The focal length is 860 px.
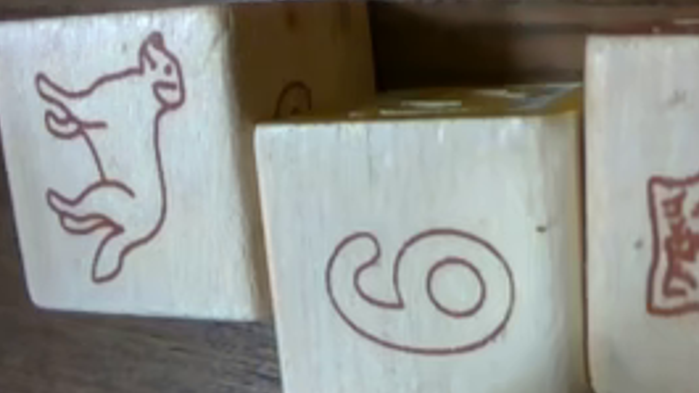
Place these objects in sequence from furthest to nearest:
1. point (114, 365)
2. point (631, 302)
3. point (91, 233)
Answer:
point (114, 365)
point (91, 233)
point (631, 302)

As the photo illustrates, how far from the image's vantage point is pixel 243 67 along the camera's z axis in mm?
80

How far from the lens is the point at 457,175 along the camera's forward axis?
69mm

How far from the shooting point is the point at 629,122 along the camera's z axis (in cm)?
6.2

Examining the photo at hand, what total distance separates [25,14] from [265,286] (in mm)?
68

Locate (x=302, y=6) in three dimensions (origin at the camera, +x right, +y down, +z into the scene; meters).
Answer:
(-0.005, -0.020, 0.089)

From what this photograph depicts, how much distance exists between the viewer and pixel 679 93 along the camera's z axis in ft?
0.196

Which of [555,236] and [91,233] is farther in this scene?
[91,233]

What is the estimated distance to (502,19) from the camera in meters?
0.096

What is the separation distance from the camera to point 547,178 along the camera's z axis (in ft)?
0.216

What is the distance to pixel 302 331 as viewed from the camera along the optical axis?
0.080m

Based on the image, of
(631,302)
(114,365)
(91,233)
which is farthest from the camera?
(114,365)

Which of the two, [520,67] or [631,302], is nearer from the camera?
[631,302]

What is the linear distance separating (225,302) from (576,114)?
38mm

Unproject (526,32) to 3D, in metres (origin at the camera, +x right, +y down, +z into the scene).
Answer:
(0.020, -0.019, 0.095)

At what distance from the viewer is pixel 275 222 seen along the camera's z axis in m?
0.078

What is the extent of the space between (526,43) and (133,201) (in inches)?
1.77

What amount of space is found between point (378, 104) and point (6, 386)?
0.299 ft

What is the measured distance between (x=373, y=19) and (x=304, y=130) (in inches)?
1.34

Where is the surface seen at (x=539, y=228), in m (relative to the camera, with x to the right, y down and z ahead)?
(0.015, 0.003, 0.067)

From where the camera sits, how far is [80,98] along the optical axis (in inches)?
3.41
